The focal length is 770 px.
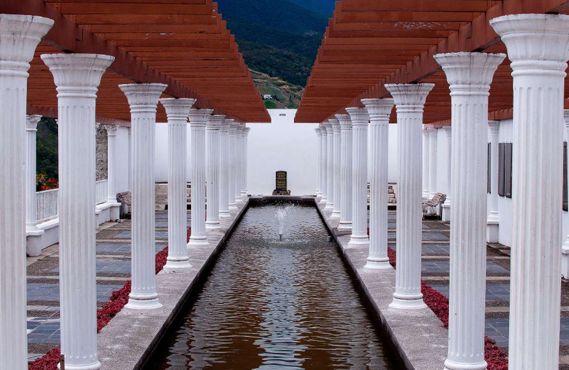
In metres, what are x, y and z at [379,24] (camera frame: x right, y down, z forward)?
(0.85, -1.43, 6.92)

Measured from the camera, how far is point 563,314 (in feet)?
36.0

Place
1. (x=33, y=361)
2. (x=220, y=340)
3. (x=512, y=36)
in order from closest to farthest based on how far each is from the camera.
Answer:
(x=512, y=36)
(x=33, y=361)
(x=220, y=340)

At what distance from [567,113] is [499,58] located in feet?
25.8

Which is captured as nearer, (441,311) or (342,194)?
(441,311)

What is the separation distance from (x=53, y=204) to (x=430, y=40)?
13.9 m

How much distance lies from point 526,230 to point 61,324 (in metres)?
4.24

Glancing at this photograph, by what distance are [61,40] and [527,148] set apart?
12.7 ft

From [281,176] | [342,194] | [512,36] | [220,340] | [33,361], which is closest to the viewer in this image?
[512,36]

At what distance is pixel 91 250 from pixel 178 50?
2.69 meters

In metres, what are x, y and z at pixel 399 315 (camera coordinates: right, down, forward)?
(1.55, 1.76, 10.45)

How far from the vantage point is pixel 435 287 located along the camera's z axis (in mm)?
13202

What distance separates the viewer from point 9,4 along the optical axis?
5231 mm

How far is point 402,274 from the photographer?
35.3ft

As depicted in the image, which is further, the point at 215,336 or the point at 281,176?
the point at 281,176

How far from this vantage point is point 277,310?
11474 mm

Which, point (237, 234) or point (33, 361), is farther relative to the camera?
point (237, 234)

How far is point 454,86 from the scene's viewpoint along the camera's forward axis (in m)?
7.07

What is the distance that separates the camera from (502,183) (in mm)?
19491

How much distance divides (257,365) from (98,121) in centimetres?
1808

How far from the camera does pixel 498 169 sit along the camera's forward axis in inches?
785

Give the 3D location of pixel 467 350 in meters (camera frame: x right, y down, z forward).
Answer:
(1.68, 1.52, 7.12)

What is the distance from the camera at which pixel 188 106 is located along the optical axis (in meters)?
13.5
